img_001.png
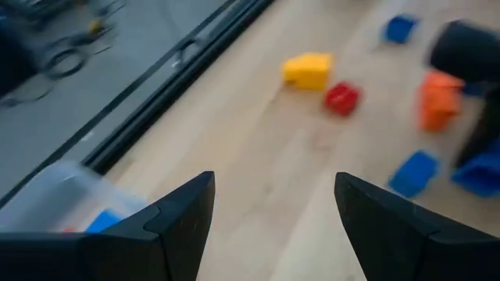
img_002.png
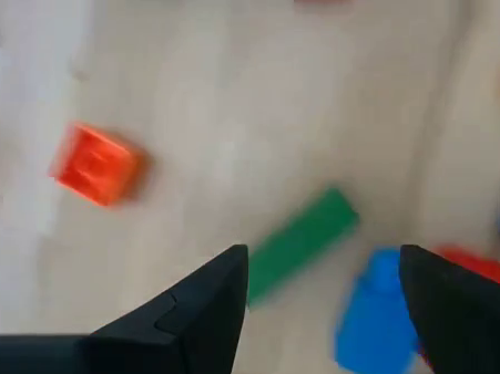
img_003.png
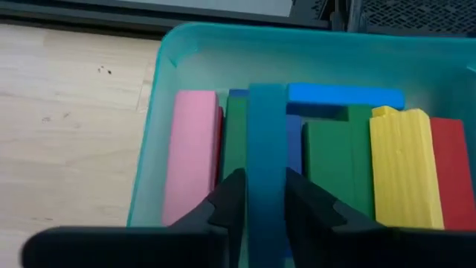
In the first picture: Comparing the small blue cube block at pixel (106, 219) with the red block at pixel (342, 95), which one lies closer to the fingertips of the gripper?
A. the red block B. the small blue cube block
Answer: B
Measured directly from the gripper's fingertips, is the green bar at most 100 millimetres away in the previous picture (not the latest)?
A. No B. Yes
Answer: B
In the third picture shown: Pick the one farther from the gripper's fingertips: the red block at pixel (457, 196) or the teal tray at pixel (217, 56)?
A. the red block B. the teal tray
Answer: A
